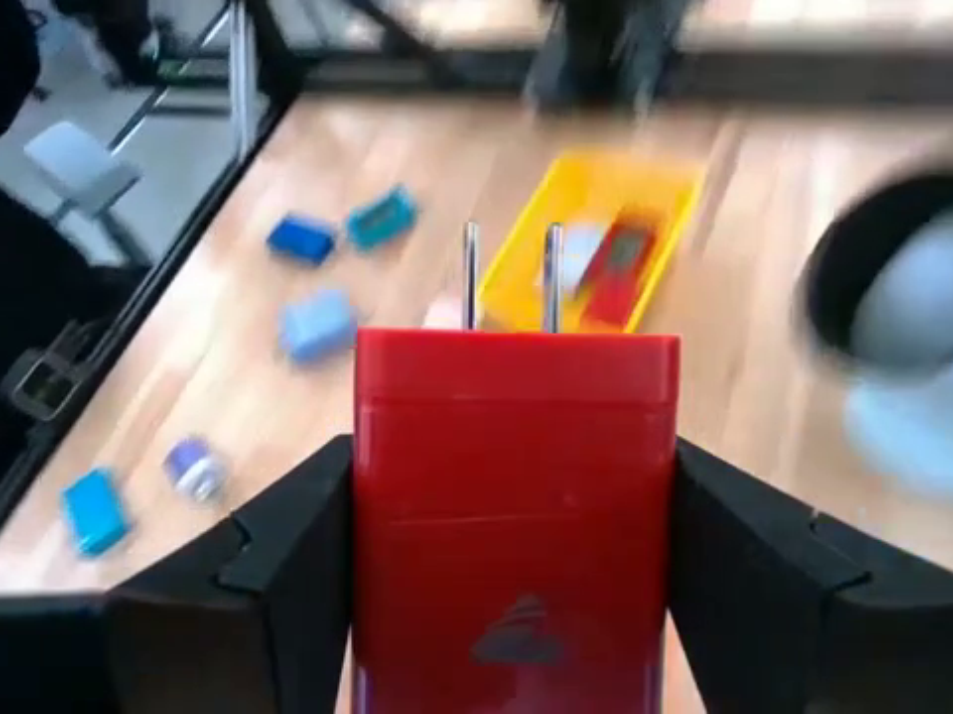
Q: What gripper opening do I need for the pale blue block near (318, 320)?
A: About 2.5 inches across.
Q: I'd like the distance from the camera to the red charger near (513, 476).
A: Roughly 3.3 inches.
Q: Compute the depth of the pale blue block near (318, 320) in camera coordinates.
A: Approximately 20.5 inches.
